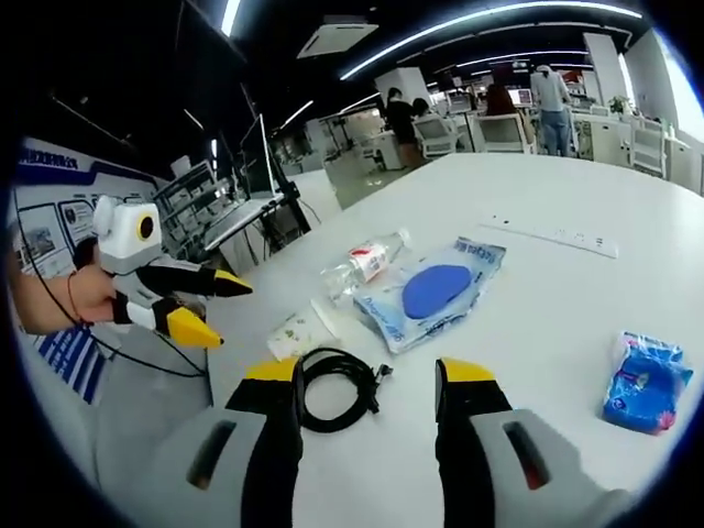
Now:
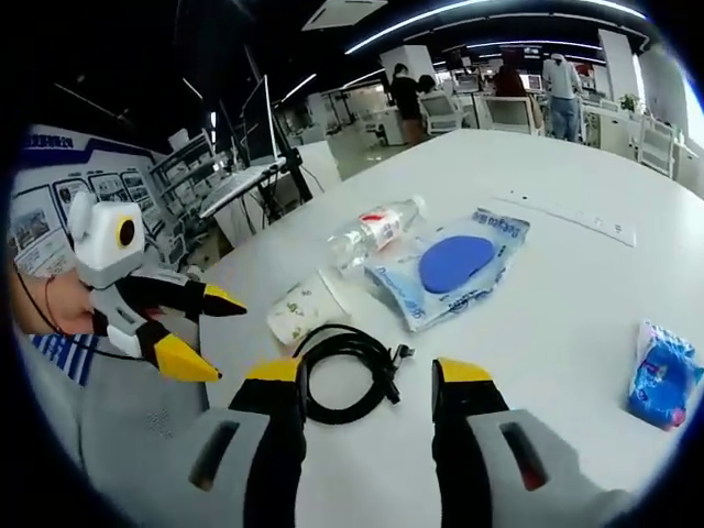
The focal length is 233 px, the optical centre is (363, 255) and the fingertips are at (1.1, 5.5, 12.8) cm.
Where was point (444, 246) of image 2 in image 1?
[426, 276]
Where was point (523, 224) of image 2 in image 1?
[499, 250]
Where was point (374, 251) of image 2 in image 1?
[363, 282]
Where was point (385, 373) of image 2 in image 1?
[368, 388]
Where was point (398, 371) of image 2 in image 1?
[380, 387]
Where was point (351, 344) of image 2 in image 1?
[340, 365]
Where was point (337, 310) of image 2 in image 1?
[328, 336]
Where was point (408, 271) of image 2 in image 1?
[392, 299]
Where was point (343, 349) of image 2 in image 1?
[334, 369]
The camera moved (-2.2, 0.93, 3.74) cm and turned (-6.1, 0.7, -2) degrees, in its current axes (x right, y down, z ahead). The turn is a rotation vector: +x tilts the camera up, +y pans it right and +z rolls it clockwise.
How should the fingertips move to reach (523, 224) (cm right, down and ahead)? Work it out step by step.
Same point in image 1: (499, 250)
Lens distortion: too large to triangulate
Estimated depth ≈ 25.9 cm
Right of the camera ≈ 21.5 cm
Down from the camera ≈ -4.1 cm
Offset = (right, down, depth) - fingertips = (21.5, -4.1, 25.9) - (1.1, 5.5, 12.8) = (20.4, -9.6, 13.1) cm
Is that point where the fingertips would close? no
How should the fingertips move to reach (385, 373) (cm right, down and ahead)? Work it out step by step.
Same point in image 1: (368, 388)
Lens distortion: too large to triangulate
Estimated depth ≈ 18.6 cm
Right of the camera ≈ 1.9 cm
Down from the camera ≈ 10.4 cm
Offset = (right, down, depth) - fingertips = (1.9, 10.4, 18.6) - (1.1, 5.5, 12.8) = (0.8, 4.9, 5.8) cm
Is that point where the fingertips would close? no
